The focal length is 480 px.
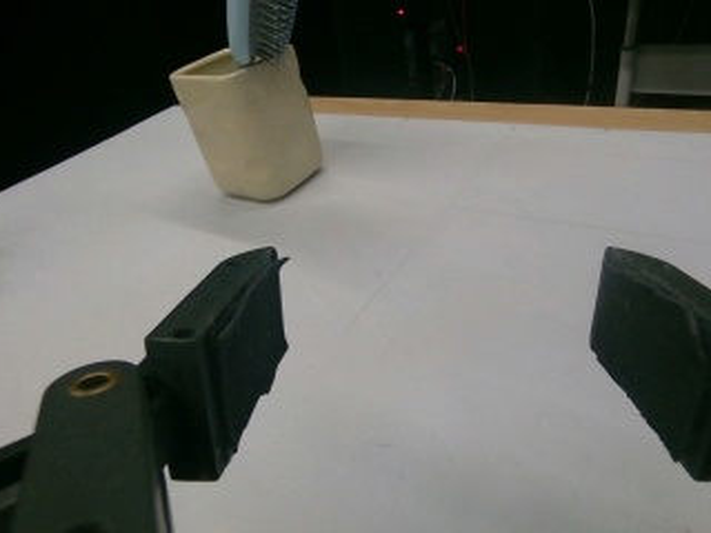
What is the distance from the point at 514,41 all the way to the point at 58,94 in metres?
1.40

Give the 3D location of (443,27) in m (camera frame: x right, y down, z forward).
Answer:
(0.352, -0.953, 1.895)

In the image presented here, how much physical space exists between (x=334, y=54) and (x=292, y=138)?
1.42 metres

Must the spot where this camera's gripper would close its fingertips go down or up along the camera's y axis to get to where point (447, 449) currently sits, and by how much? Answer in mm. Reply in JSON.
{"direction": "down", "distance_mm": 68}

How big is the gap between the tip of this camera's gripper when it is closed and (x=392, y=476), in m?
0.12

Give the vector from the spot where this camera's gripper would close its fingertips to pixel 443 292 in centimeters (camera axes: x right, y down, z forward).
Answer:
(3.2, 0.6, 16.6)

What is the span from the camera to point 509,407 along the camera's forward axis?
0.680 ft

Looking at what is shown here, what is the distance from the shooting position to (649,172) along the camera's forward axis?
1.073ft

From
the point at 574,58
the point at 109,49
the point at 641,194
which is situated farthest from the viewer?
the point at 574,58

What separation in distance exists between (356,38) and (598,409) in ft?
5.67

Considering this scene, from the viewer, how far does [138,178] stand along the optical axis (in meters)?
0.52

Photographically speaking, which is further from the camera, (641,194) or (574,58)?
(574,58)

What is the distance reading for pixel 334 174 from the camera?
43.4cm

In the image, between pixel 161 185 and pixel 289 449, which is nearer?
pixel 289 449

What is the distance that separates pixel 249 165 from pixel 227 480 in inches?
9.75

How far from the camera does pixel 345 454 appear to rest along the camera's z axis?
209mm

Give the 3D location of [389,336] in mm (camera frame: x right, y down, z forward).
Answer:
(19, 38, 259)

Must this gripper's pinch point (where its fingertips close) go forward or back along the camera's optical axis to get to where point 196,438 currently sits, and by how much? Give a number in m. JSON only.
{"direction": "back", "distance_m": 0.036}

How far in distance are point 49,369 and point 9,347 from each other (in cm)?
4.9

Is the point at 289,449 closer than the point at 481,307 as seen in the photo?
Yes

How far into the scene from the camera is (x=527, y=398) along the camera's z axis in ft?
0.68

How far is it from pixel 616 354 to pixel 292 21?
333mm

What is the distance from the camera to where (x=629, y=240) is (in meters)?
0.28

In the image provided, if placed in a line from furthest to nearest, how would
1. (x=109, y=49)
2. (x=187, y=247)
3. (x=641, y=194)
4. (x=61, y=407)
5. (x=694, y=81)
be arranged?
(x=694, y=81) → (x=109, y=49) → (x=187, y=247) → (x=641, y=194) → (x=61, y=407)

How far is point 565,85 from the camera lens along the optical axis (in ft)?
5.27

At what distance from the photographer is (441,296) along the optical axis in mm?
275

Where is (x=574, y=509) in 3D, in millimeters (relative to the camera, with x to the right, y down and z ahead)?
(80, 89, 168)
